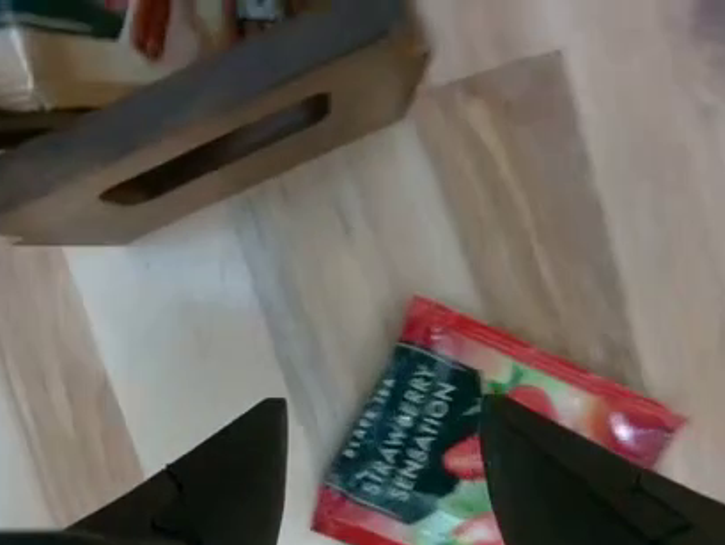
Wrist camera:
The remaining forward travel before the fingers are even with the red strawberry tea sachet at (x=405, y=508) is 2.4 cm.
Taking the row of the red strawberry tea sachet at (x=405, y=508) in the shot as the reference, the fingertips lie above it.
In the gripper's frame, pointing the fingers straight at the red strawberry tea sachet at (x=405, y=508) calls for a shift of 0.7 cm right and 3.7 cm down.
